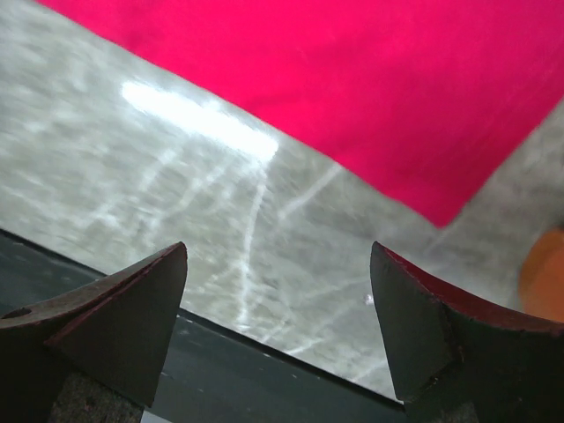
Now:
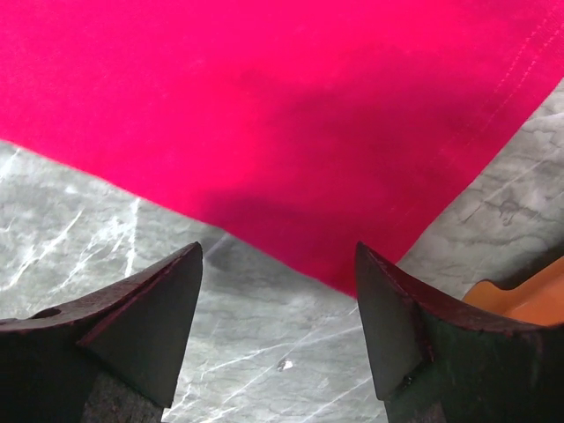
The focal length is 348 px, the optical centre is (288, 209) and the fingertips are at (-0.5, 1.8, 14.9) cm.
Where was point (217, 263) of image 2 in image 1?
[321, 197]
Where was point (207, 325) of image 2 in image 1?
[309, 253]
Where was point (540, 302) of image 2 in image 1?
out of view
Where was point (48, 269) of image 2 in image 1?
[207, 196]
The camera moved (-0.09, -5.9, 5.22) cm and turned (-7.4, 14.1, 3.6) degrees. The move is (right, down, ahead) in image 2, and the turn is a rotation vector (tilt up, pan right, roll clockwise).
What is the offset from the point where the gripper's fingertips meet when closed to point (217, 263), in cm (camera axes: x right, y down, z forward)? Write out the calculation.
Same point in image 1: (321, 197)
Lens distortion: small
Corrected for the turn = (321, 197) rotated by (7.4, -14.1, -3.6) degrees = (232, 152)
Shift in y = 152 - 263 = -111 px
Pixels from centre = 152 - 209 = -57 px
Depth = (focal length * move down - pixels from centre * move ahead) / shift = (348 * (-5.9) - (-57) * 5.22) / (-111) = (-2053.2 - (-297.54)) / (-111) = -1755.66 / (-111) = 15.8 cm
Right of the camera = (x - centre x) * depth / focal length = (217 - 288) * 15.8 / 348 = -3.2 cm
Down from the camera = (y - centre y) * depth / focal length = (263 - 209) * 15.8 / 348 = 2.5 cm
From the fingertips = (right, down, depth) - fingertips = (-3.2, 2.5, 15.8) - (-0.5, 1.8, 14.9) = (-2.7, 0.7, 0.9) cm
Would closing now pinch that exact spot? maybe
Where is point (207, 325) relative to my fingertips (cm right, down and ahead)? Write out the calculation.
Same point in image 1: (309, 253)
Lens distortion: small
Corrected for the turn = (309, 253) rotated by (7.4, -14.1, -3.6) degrees = (224, 209)
Shift in y = 209 - 325 = -116 px
Pixels from centre = 209 - 209 = 0 px
Depth = (focal length * move down - pixels from centre * move ahead) / shift = (348 * (-5.9) - 0 * 5.22) / (-116) = (-2053.2 - 0) / (-116) = -2053.2 / (-116) = 17.7 cm
Right of the camera = (x - centre x) * depth / focal length = (207 - 288) * 17.7 / 348 = -4.1 cm
Down from the camera = (y - centre y) * depth / focal length = (325 - 209) * 17.7 / 348 = 5.9 cm
From the fingertips = (right, down, depth) - fingertips = (-4.1, 5.9, 17.7) - (-0.5, 1.8, 14.9) = (-3.6, 4.1, 2.8) cm
Would closing now pinch that exact spot? no
